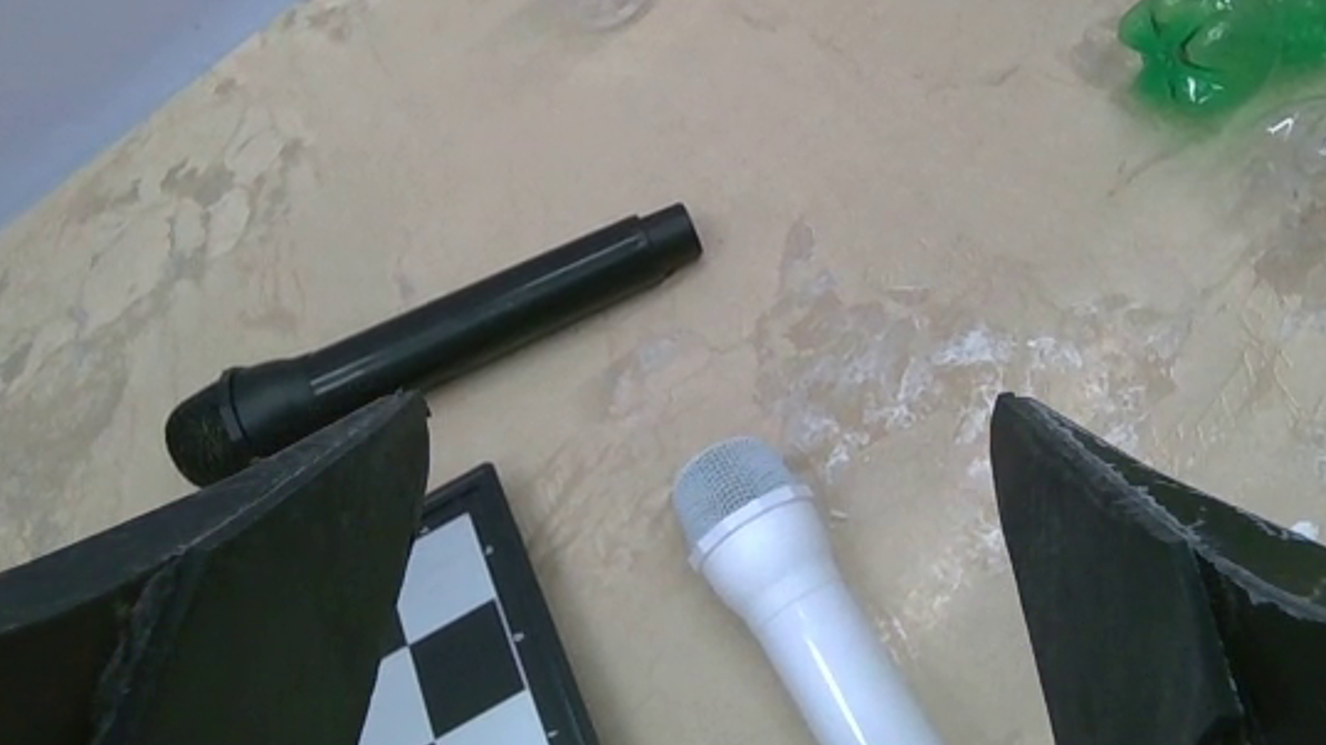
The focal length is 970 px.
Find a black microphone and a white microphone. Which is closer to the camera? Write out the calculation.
Black microphone: pixel (258, 410), depth ~ 38.5 cm
White microphone: pixel (751, 521), depth ~ 31.9 cm
Comparison: 31.9 < 38.5
Answer: white microphone
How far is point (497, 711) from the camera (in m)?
0.327
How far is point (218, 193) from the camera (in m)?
0.512
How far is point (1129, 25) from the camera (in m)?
0.408
